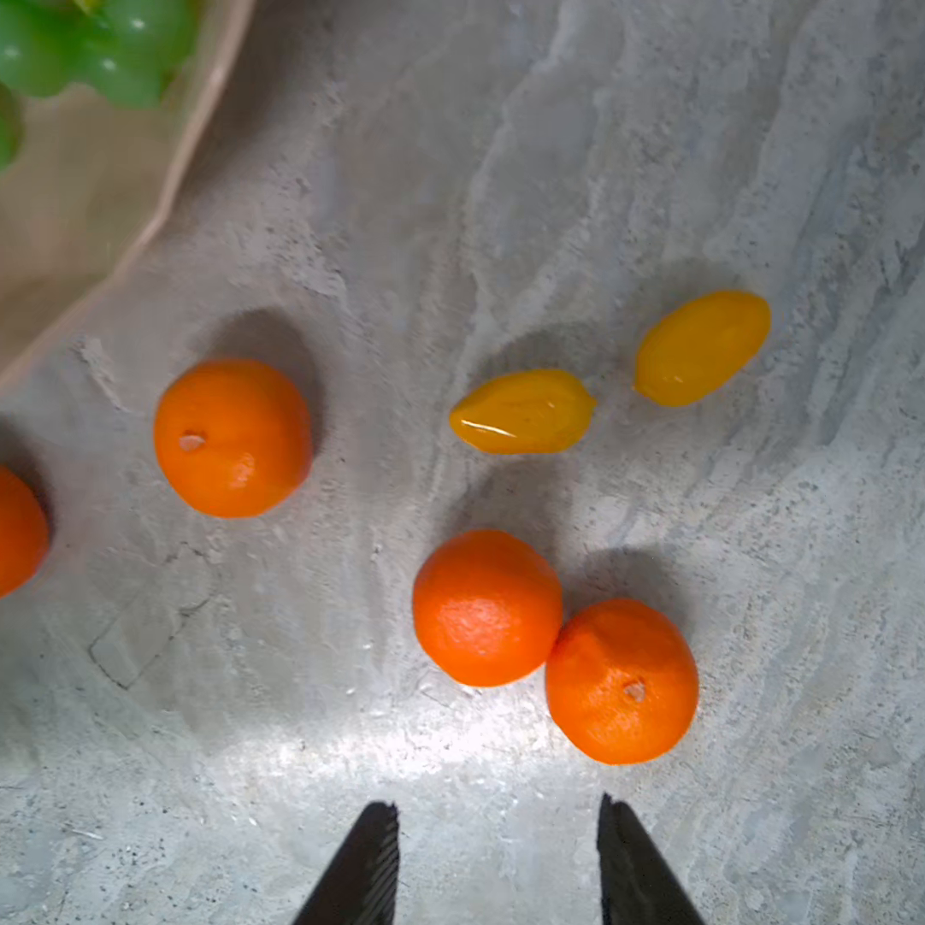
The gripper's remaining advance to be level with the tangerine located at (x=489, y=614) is six centimetres.
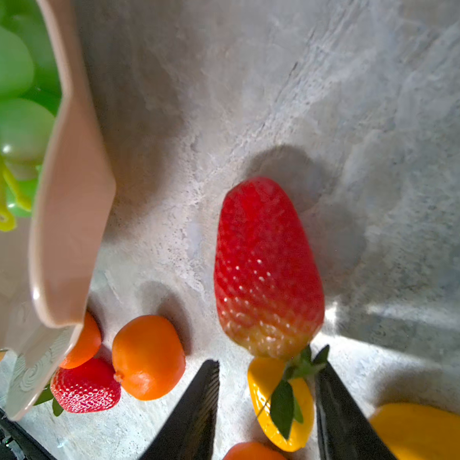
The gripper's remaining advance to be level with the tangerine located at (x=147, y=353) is three centimetres.
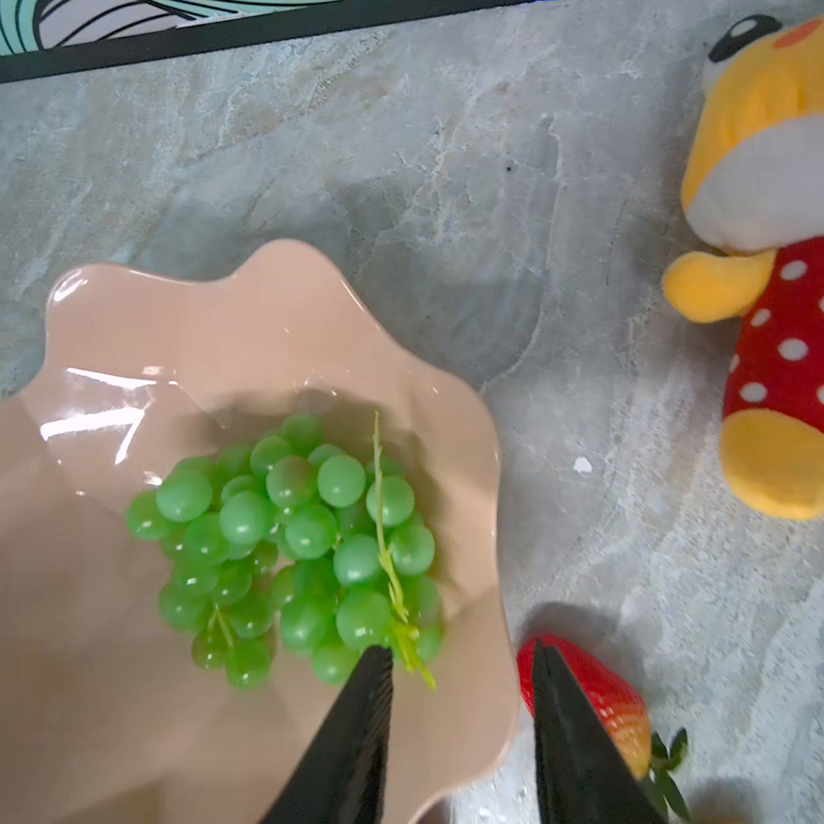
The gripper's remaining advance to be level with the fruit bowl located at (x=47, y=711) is six centimetres.
